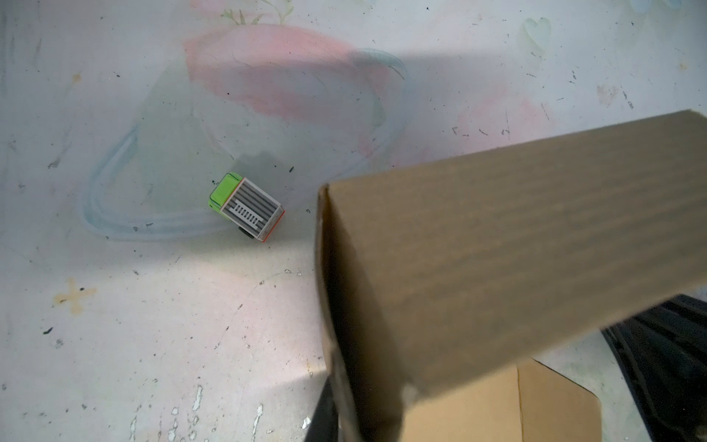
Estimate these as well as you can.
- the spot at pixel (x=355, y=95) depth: 220 mm
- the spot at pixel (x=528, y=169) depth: 80 mm
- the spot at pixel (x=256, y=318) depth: 194 mm
